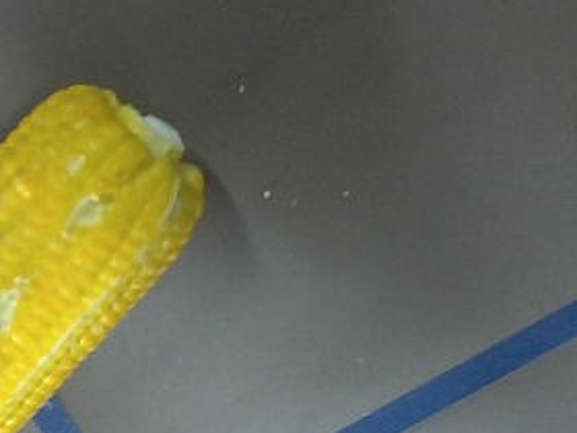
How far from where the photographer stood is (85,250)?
8.89 inches

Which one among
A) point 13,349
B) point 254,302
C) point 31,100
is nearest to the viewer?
point 13,349

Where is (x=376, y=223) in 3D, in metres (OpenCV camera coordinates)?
(0.025, 0.002, 0.282)

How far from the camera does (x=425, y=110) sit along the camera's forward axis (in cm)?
27.6

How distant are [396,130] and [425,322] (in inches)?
2.29

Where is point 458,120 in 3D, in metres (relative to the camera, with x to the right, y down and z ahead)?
(0.047, -0.027, 0.278)

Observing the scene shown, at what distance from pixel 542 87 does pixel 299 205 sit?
7.4 cm

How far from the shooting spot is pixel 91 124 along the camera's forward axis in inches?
8.93

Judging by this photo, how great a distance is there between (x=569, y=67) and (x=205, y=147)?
10.3 centimetres

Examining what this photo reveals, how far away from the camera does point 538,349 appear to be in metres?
0.293

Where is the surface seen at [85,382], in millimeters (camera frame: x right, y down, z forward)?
(-61, 50, 285)

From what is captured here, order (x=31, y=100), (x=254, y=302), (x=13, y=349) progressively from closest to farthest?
(x=13, y=349) < (x=31, y=100) < (x=254, y=302)

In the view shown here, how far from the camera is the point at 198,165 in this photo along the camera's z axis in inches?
10.72

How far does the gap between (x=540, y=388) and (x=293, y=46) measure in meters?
0.128

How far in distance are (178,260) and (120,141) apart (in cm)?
6.1

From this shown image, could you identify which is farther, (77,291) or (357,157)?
(357,157)

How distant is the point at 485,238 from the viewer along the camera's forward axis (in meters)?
0.286

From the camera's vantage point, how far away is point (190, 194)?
9.40 inches

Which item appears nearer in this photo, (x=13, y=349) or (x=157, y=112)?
(x=13, y=349)

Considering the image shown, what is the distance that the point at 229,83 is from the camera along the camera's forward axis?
0.268 metres

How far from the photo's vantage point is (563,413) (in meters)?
0.302

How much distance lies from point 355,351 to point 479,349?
0.120ft
